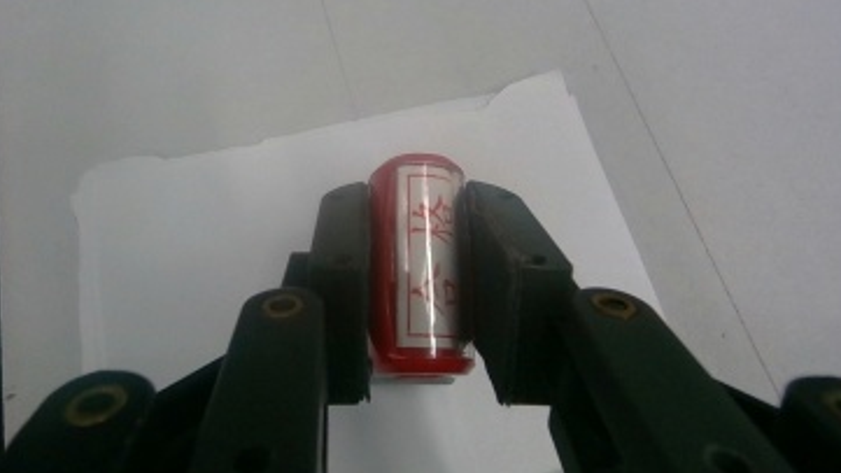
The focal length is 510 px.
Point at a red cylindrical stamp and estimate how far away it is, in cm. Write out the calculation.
Pixel: (415, 185)
Endpoints: (411, 154), (423, 375)
Apparent size = √((423 − 411)² + (375 − 154)²) = 221 px
True size ≈ 4.0 cm
Depth = focal length × true size ÷ apparent size = 510 × 4.0 ÷ 221 = 9.2 cm
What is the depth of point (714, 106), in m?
0.168
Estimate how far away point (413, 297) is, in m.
0.087
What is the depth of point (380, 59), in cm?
16.7
